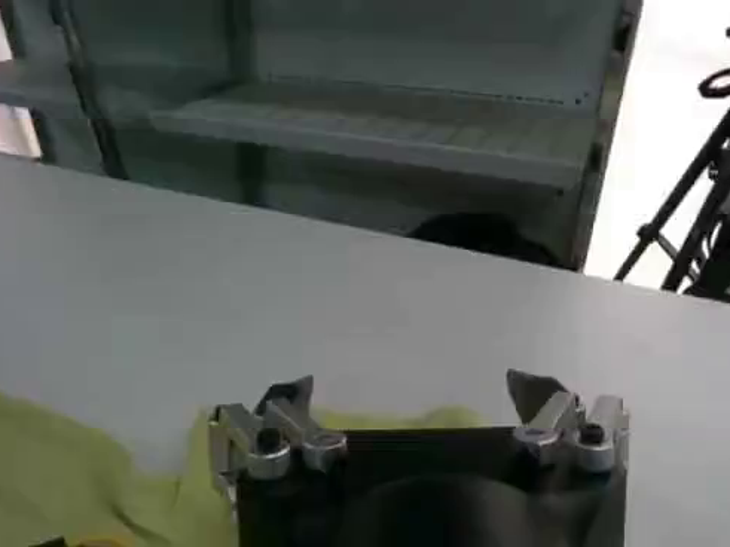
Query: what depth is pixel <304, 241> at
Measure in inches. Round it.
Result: 16 inches.
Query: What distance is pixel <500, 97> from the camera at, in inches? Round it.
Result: 42 inches.
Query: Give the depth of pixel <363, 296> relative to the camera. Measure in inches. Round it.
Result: 14 inches.
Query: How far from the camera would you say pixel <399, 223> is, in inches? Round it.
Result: 50 inches.
